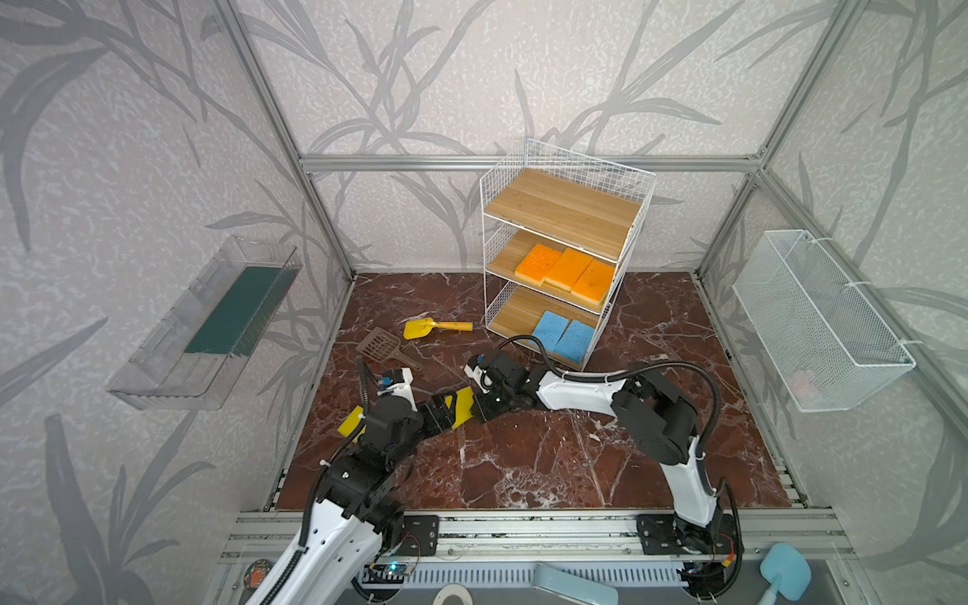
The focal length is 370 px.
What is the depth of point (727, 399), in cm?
95.4
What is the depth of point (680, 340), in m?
1.068
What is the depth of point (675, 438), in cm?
51.5
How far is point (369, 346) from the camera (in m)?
1.046
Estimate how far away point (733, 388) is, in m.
0.974
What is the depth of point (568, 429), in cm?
90.1
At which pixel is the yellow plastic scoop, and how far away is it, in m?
(418, 327), 1.077 m
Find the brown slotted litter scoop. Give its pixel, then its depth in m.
(379, 344), 1.054 m
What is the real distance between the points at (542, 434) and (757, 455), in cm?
50.0
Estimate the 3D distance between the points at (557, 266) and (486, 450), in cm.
46.2
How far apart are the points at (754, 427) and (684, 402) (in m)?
0.521
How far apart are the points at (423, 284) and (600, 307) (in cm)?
63.0
